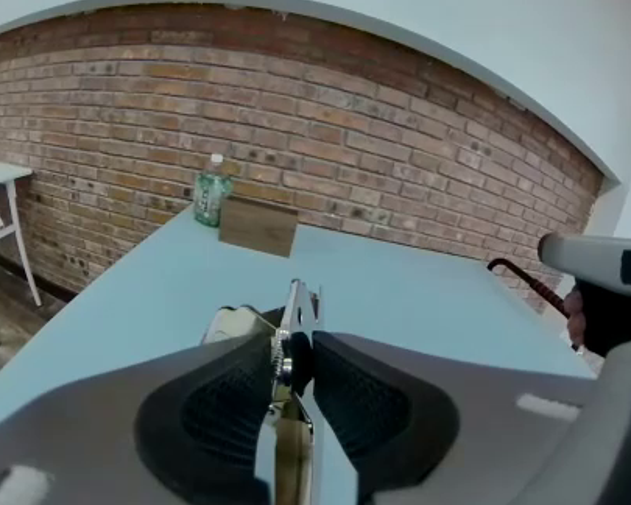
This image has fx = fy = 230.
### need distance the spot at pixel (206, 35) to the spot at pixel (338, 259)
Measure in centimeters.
It comes to 81.1 centimeters.

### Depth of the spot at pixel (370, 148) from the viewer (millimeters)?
That's 718 millimeters.

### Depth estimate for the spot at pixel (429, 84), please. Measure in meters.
About 0.632 meters from the camera.

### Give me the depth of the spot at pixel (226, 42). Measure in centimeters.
Depth: 51.4 centimeters.

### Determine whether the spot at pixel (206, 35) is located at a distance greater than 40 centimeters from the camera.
yep

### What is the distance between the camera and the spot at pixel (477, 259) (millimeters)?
About 974 millimeters.

